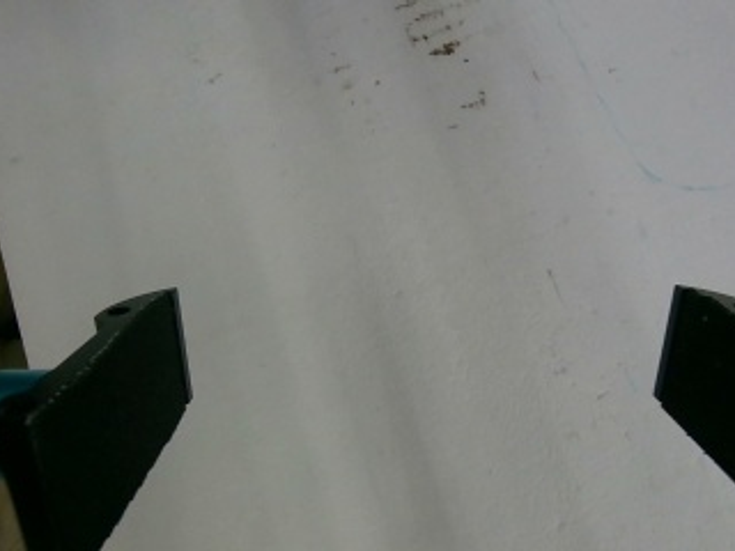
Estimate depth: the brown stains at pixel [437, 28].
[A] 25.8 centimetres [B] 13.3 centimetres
[A]
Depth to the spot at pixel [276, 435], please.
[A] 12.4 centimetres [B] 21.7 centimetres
[B]
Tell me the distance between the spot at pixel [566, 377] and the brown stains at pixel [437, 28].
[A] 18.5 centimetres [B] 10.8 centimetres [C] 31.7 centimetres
[A]
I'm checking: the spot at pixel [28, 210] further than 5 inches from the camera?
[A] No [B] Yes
[B]
